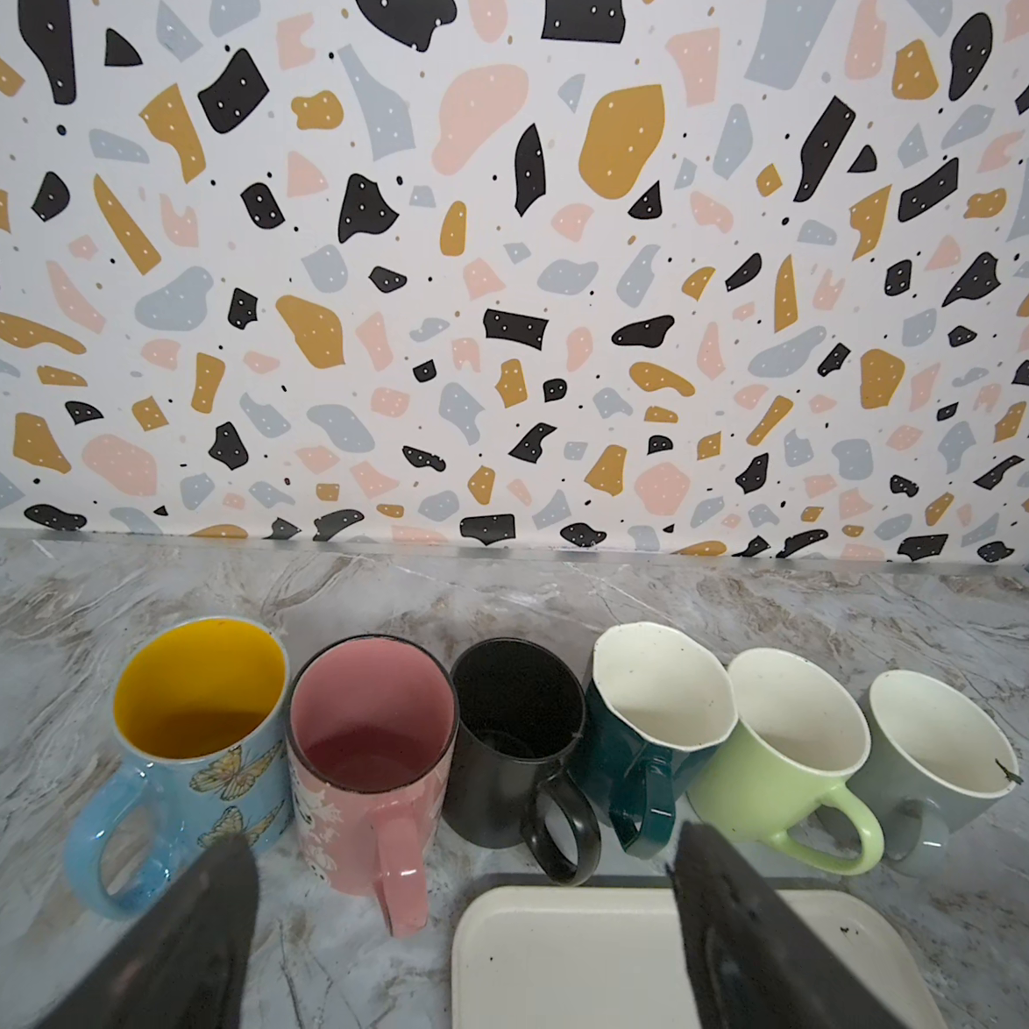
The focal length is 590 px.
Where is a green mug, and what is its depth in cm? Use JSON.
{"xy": [780, 771], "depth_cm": 32.9}
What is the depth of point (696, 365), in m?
0.52
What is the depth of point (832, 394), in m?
0.55
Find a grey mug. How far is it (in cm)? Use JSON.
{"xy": [944, 790], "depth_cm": 32.6}
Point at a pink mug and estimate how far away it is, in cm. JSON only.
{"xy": [371, 716], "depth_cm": 35.9}
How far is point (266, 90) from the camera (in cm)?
36.7
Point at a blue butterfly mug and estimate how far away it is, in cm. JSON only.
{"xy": [202, 687], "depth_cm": 34.0}
